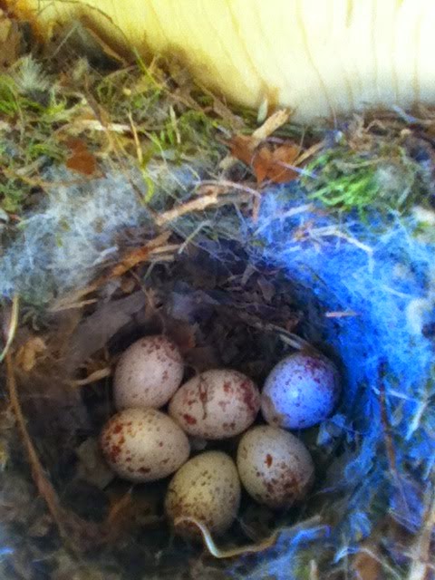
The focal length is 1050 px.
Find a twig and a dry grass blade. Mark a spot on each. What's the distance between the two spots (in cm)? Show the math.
Twig: at (33, 454), depth ≈ 19.6 cm
Dry grass blade: at (232, 550), depth ≈ 19.2 cm
Offset across the image ≈ 4.1 cm
Depth offset = 19.6 - 19.2 = 0.4 cm
Distance = √(offset across the image² + depth offset²) = √(4.1² + 0.4²) = 4.1 cm
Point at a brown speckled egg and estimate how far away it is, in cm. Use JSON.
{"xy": [216, 404], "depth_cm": 21.6}
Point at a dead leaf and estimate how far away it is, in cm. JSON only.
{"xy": [266, 159], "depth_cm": 20.3}
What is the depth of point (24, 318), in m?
0.21
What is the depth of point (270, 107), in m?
0.21
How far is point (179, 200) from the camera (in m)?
0.21
